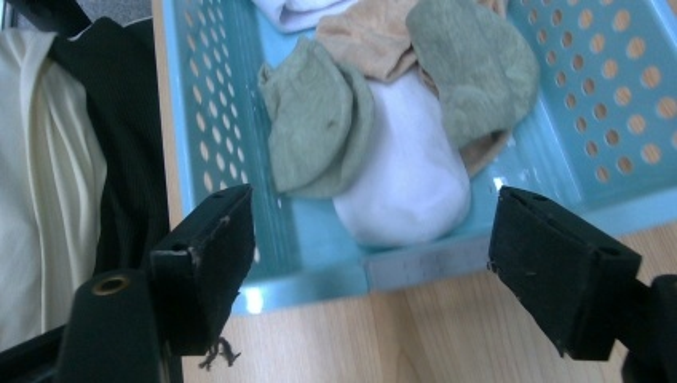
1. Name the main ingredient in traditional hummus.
chickpeas
2. Of the basket at x=415, y=267 and the green sock at x=315, y=120, which has the smaller depth?
The basket.
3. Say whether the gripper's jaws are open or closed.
open
4. which one is more distant the white sock at x=407, y=176 or point x=34, y=153
Point x=34, y=153.
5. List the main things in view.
blue basket, green, tan and white fabric items, black and cream cloth, black gripper
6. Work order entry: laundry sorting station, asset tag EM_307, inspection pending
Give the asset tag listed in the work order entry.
The asset tag is EM_307.
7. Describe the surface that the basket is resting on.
The basket rests on a light wood-grain surface.
